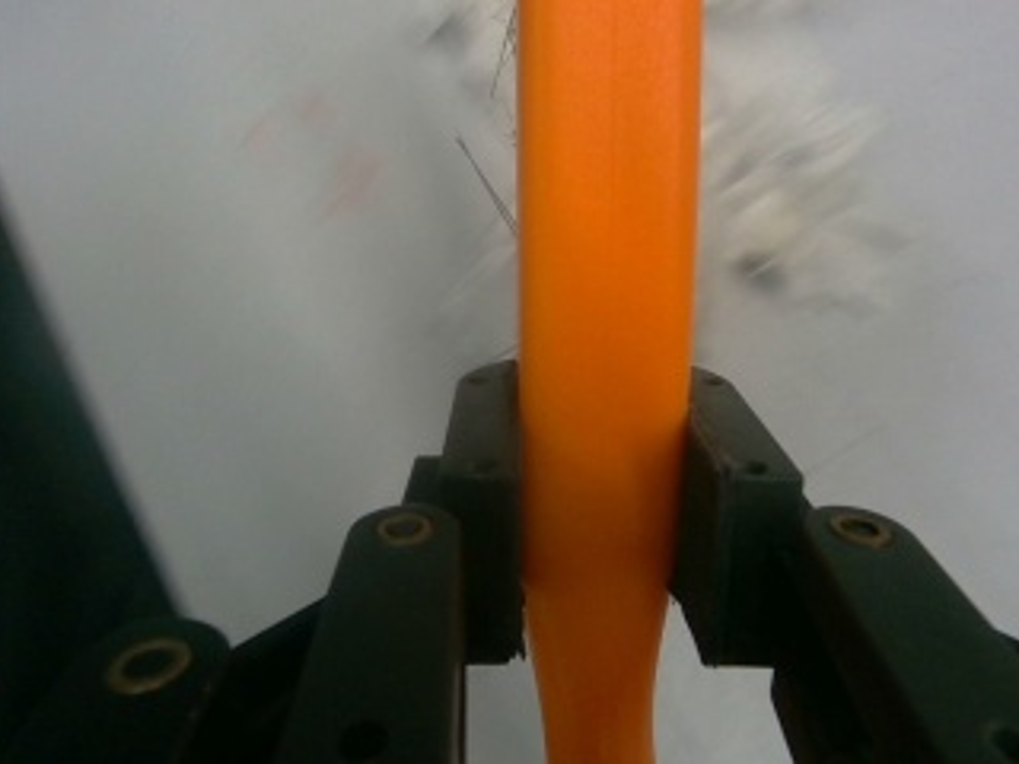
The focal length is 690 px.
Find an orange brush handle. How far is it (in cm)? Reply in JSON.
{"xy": [609, 52], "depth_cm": 7.8}
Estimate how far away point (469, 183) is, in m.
0.223
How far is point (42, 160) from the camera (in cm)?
23.4
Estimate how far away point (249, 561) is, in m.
0.204
